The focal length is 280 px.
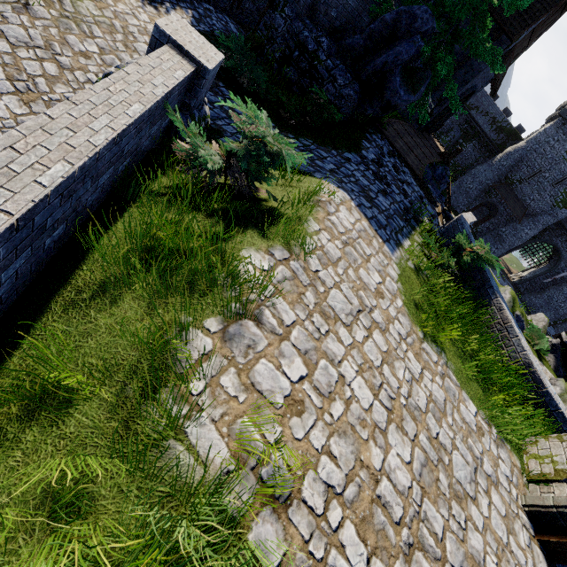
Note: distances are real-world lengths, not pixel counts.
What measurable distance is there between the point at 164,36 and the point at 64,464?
583cm

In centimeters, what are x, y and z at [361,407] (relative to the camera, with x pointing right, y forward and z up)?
(88, 321, -141)

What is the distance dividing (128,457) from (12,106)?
7.27 meters

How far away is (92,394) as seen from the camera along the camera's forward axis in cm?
215

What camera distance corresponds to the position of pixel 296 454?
2383 mm

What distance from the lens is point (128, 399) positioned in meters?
2.18

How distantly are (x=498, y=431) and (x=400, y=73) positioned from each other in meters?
10.4

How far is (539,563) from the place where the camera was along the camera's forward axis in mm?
3914

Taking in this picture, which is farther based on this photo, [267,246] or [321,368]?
[267,246]

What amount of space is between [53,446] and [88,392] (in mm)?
374

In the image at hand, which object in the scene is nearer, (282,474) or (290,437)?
(282,474)

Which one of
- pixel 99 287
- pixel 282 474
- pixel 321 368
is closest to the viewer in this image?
pixel 282 474

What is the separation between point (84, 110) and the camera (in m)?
2.89

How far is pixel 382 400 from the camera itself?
3.50 m

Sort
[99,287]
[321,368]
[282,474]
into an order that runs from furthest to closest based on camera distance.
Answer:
1. [321,368]
2. [99,287]
3. [282,474]

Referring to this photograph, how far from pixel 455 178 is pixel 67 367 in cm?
5169

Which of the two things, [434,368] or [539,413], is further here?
[539,413]

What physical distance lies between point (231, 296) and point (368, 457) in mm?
2170

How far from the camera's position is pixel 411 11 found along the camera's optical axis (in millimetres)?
8867

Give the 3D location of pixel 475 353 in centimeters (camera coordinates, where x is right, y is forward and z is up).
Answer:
(421, 623, -153)

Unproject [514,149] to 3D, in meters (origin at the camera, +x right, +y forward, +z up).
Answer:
(28.90, 35.50, 16.81)

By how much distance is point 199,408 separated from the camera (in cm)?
228

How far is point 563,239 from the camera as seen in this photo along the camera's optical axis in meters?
38.7
